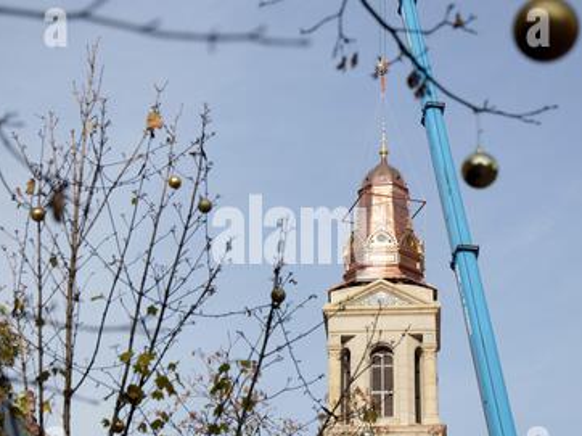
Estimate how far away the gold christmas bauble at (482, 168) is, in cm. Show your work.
Edges: (480, 148), (480, 189)
Physical size ~ 15.3 cm
Size in the image = 189 - 148 = 41 px
Focal length ~ 2030 px
Distance = focal length * physical size / size in the image = 2030 * 15.3 / 41 = 757.5 cm
